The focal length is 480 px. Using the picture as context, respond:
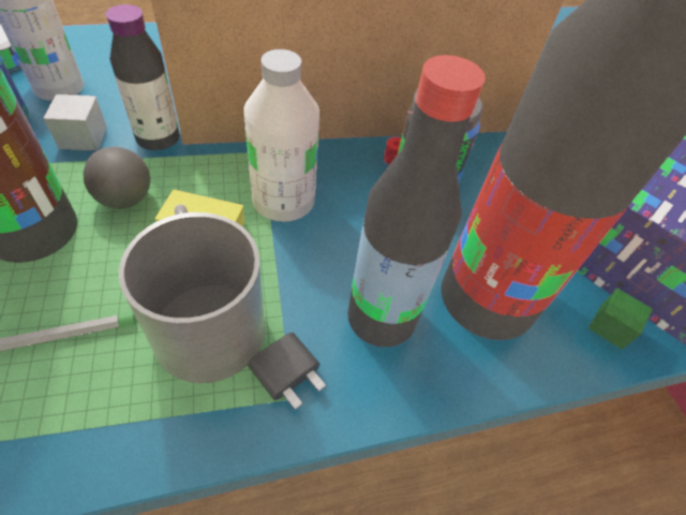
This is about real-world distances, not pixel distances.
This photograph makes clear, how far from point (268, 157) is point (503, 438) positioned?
91.1 cm

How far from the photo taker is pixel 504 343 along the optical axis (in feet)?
1.345

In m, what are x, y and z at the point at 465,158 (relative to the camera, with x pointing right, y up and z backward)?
(0.116, 0.094, -0.459)

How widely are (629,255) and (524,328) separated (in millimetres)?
113

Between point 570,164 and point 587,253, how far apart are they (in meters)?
0.089

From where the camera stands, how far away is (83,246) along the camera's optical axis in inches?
17.01

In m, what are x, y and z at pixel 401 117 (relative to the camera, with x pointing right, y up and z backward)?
(0.066, 0.158, -0.545)

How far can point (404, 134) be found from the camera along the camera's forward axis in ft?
1.508

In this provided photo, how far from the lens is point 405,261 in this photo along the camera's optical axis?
0.999ft

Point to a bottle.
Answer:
[142,79]

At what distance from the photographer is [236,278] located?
0.398 metres

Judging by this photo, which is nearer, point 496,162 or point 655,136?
point 655,136

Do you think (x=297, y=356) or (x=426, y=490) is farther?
(x=426, y=490)

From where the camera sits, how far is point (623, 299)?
40.9cm

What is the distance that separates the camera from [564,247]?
310mm

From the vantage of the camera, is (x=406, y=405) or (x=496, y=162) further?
(x=406, y=405)

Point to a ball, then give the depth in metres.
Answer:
[116, 177], 0.421 metres

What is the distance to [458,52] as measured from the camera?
1.609 feet

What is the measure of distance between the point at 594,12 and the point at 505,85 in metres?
0.313
